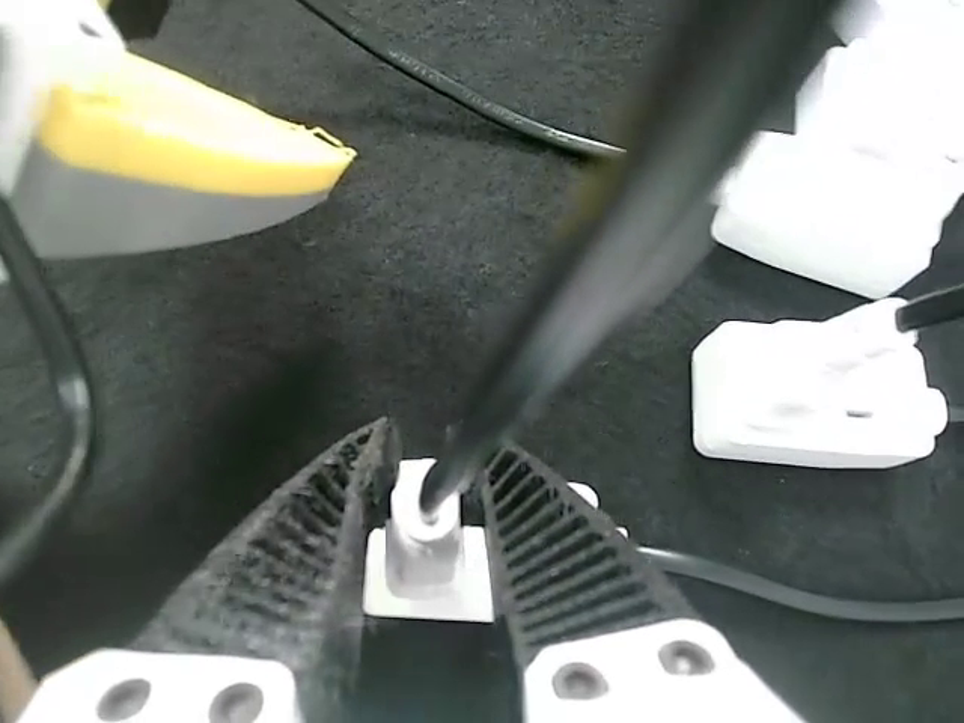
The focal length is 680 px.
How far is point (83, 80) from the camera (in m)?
0.080
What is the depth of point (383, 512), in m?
0.116
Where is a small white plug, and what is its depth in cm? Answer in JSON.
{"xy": [428, 571], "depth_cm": 12.3}
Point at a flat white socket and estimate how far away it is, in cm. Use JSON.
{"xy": [806, 396], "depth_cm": 14.1}
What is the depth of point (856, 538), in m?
0.162
